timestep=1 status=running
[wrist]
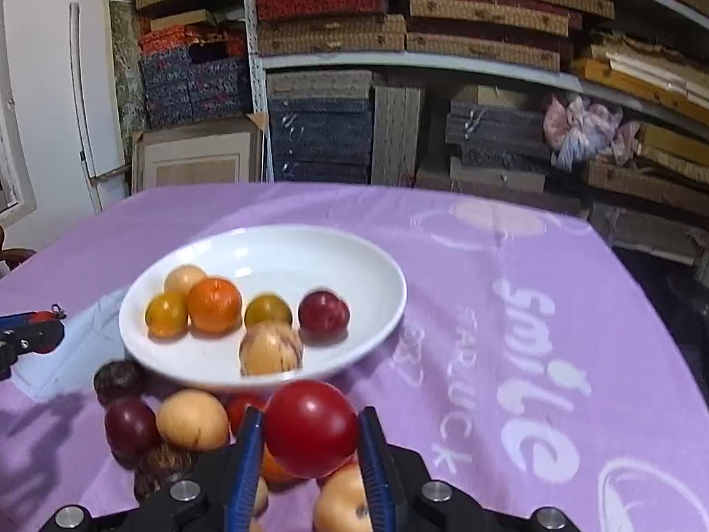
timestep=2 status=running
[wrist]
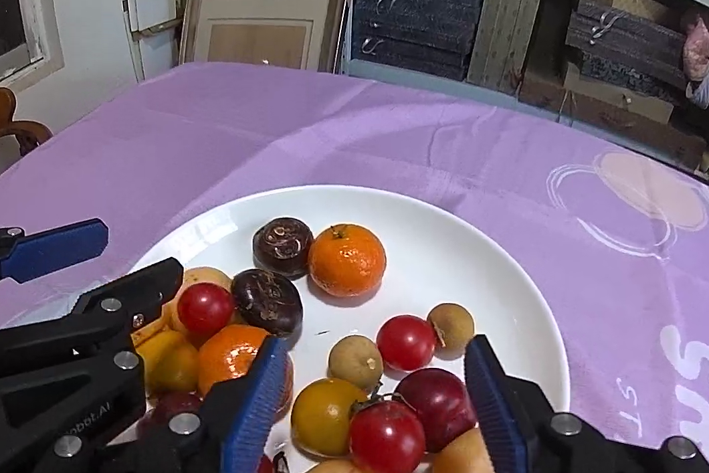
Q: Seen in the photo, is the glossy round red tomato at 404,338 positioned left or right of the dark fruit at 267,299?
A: Right.
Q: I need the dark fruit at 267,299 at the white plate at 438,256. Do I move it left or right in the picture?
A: Right.
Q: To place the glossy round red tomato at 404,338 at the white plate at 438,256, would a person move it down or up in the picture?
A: Up.
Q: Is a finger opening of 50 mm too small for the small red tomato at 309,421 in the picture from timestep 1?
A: No.
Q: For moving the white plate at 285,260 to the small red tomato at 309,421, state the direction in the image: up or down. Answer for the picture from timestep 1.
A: Down.
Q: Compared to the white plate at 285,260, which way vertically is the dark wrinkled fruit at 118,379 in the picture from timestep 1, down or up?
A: Down.
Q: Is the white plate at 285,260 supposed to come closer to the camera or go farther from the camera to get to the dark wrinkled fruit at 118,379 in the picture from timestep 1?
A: Closer.
